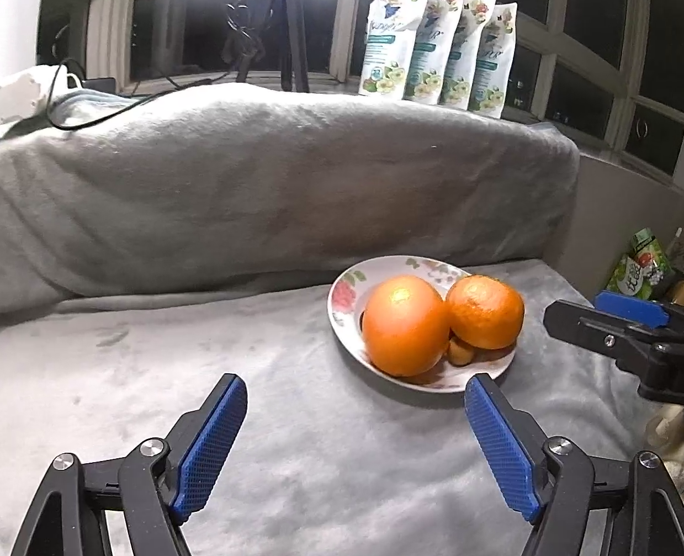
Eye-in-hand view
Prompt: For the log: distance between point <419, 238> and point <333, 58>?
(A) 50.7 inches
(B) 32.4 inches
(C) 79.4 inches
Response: B

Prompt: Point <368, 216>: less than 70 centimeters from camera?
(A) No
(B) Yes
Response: B

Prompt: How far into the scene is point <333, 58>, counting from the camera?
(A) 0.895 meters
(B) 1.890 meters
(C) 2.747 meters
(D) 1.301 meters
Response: A

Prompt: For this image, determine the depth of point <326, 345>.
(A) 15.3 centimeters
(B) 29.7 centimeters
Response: B

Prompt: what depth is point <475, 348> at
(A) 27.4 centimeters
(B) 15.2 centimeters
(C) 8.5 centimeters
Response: A

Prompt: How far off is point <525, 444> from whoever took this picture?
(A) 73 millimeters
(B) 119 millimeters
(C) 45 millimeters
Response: A

